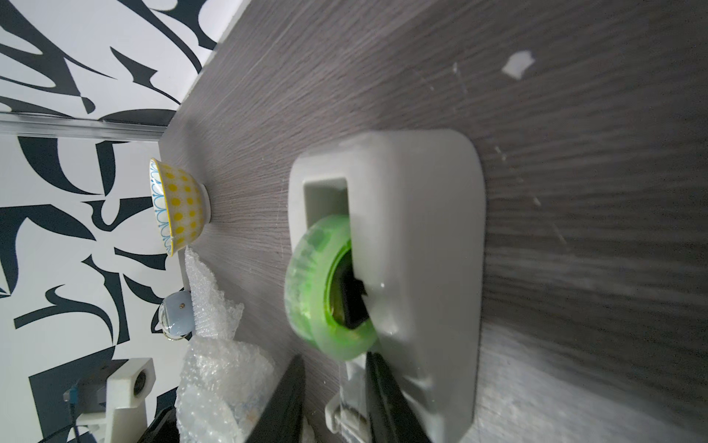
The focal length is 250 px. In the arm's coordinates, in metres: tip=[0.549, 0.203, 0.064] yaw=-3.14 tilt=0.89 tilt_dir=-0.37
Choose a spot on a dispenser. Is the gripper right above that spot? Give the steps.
Dispenser: pixel (421, 229)
Spot straight below the gripper: (411, 322)
Error right in the image ≈ 0.027 m
Error up in the image ≈ 0.052 m
Image right, in the arm's axes = (cos(yaw), sin(yaw)) = (cos(-3.14), sin(-3.14)) = (-1.000, -0.002)
Image up, in the arm's axes = (-sin(yaw), cos(yaw)) = (0.002, -1.000)
Move = error right × image right + error up × image up = 0.027 × (-1.000, -0.002) + 0.052 × (0.002, -1.000) = (-0.027, -0.052) m
Goal = tip + move = (0.549, 0.203) + (-0.027, -0.052) = (0.522, 0.151) m
Distance to move = √((-0.027)² + (-0.052)²) = 0.059 m
Lined up (within 0.02 m)? 0.059 ≥ 0.02, so no
